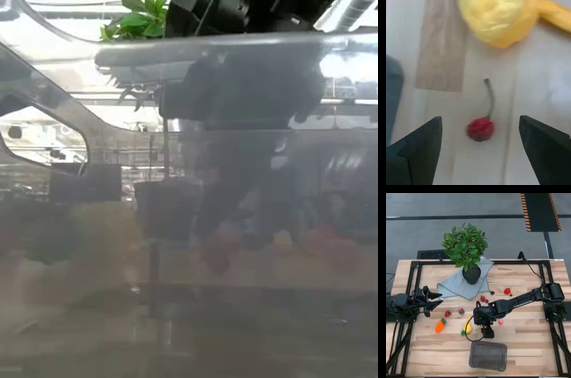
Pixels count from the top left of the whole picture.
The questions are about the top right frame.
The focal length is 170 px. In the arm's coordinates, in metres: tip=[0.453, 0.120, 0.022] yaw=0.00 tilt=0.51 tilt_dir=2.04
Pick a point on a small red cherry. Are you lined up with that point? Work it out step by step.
Small red cherry: pixel (480, 127)
Going straight down, the gripper lands at: (485, 119)
Offset right in the image ≈ -0.004 m
Offset up in the image ≈ -0.006 m
Image right, in the arm's axes = (cos(yaw), sin(yaw)) = (cos(0.00), sin(0.00)) = (1.000, 0.000)
Image up, in the arm's axes = (-sin(yaw), cos(yaw)) = (0.000, 1.000)
Move = offset right × image right + offset up × image up = -0.004 × (1.000, 0.000) + (-0.006) × (0.000, 1.000) = (-0.004, -0.006) m
New position = tip + move = (0.453, 0.120) + (-0.004, -0.006) = (0.449, 0.114) m
Length of the move = √((-0.004)² + (-0.006)²) = 0.007 m
Lined up (within 0.02 m)? 0.007 < 0.02, so yes
